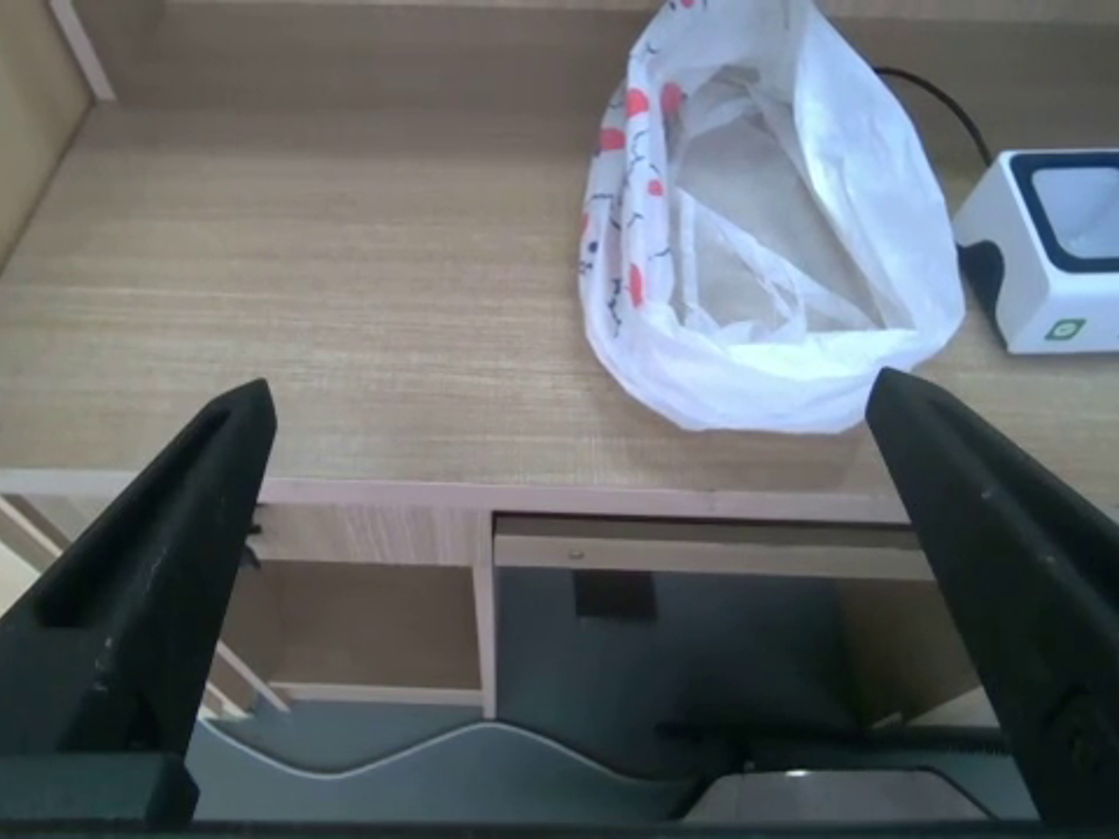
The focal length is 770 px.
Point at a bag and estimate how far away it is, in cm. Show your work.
Pixel: (772, 287)
Endpoints: (586, 216), (947, 216)
Apparent size = 947 − 586 = 361 px
True size ≈ 20.4 cm
Distance from the camera = focal length × true size / apparent size = 770 × 20.4 / 361 = 43.5 cm
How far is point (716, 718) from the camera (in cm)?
101.7
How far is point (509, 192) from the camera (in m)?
0.53
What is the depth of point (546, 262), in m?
0.49
